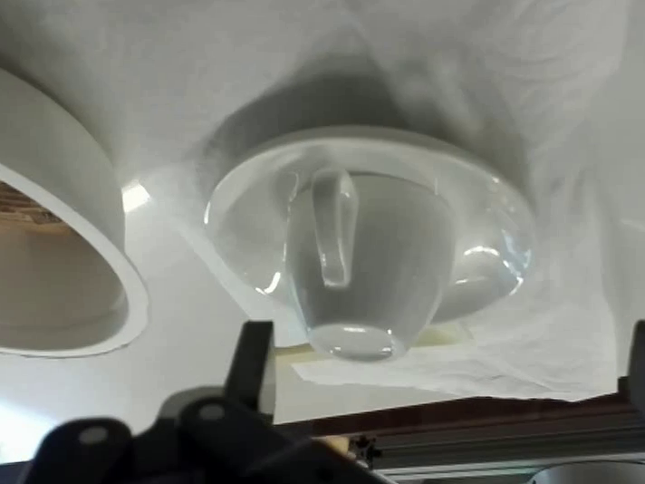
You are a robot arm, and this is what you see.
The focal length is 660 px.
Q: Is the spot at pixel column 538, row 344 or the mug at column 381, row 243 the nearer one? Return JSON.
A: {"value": "mug at column 381, row 243"}
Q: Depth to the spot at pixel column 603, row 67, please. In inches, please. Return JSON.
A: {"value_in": 7.2}
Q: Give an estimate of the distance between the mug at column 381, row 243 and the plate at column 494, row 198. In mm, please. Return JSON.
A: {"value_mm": 39}
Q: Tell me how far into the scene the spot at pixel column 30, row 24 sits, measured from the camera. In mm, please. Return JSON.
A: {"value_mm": 194}
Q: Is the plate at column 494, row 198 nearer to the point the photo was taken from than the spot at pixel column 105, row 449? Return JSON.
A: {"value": false}
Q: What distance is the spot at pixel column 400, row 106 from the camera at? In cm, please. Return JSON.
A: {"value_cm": 20.3}
